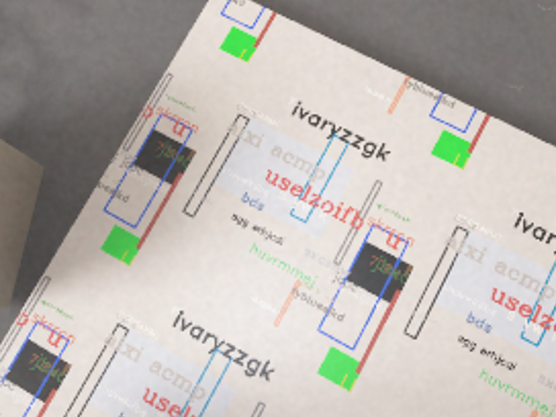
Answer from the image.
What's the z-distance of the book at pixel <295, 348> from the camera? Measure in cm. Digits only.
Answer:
13
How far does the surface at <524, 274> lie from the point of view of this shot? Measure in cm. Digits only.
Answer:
14
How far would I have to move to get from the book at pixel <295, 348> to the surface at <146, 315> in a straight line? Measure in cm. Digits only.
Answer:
4
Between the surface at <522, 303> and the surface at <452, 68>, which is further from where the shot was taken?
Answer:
surface at <452, 68>
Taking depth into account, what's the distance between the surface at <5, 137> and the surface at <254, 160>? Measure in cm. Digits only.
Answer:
7
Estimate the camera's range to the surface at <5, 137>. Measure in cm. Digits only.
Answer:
15
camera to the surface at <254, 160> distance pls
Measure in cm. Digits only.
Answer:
14
